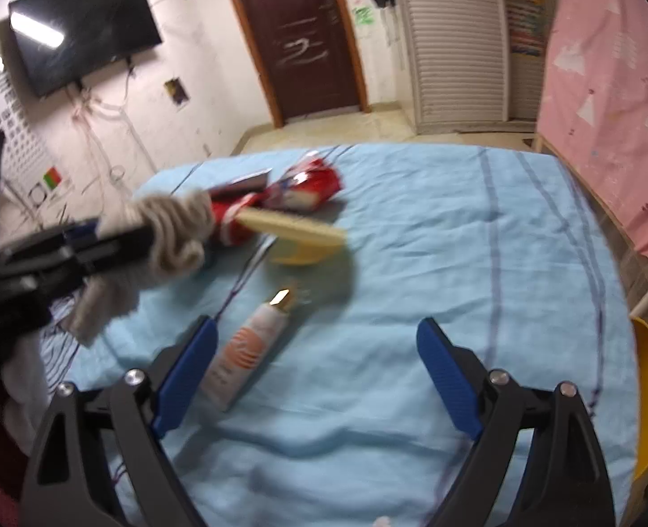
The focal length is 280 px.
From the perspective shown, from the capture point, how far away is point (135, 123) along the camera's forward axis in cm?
103.1

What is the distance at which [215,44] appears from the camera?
1680 mm

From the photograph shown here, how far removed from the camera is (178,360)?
77 mm

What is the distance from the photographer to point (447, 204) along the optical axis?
7.69 inches

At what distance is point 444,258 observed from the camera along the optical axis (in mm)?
167

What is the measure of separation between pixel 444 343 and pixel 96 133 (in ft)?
4.517

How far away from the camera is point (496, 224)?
0.564ft

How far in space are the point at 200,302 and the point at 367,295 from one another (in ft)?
0.390

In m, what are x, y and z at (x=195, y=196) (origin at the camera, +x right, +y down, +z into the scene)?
(-0.062, -0.032, 0.120)

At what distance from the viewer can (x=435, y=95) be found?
151.2 cm

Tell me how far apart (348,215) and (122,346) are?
0.697 feet

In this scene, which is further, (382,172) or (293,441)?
(382,172)

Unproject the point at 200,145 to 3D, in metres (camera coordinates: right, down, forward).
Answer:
(-0.850, -0.806, 1.648)

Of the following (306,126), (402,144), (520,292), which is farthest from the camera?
(306,126)

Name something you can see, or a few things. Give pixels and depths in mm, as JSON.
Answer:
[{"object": "knit cloth", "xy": [168, 231], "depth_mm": 108}, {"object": "white-and-orange tube", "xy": [244, 352], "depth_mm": 138}]

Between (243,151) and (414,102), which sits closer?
(414,102)

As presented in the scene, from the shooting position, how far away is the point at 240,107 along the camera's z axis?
86.79 inches

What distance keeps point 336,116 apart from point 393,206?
95.38 inches
